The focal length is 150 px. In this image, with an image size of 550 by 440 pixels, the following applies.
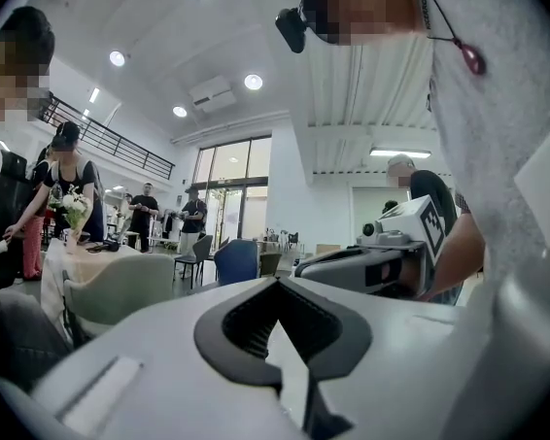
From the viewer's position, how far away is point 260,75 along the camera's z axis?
2.943m

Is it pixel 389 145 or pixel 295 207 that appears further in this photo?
pixel 295 207

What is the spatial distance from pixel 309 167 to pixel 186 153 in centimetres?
550.8

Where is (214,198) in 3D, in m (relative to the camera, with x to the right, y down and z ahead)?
(-2.222, -0.760, 5.112)

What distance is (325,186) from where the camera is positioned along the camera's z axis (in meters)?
3.926

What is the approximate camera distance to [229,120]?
4.541m

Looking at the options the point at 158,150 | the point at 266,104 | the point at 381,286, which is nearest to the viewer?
the point at 381,286

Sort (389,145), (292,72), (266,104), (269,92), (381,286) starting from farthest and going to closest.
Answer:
1. (266,104)
2. (269,92)
3. (389,145)
4. (292,72)
5. (381,286)

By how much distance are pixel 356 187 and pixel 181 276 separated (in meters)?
4.682

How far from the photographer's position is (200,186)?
5.299 metres

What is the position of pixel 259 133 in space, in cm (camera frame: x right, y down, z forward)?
(-57.1, -317.3, 484.5)

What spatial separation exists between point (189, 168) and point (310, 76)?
225.56 inches

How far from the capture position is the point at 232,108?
13.894 ft

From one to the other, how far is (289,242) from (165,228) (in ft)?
14.737

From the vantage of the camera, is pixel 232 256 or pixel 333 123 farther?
pixel 333 123

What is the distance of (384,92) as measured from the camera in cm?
118.4

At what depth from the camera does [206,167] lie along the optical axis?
5.380m

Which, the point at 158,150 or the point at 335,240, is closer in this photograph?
the point at 335,240

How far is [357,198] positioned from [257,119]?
417.4cm

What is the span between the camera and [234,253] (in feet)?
4.203

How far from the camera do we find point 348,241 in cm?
366.7

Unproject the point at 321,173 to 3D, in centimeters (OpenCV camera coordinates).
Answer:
(133.1, -133.6, 397.0)

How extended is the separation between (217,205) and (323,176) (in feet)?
12.129
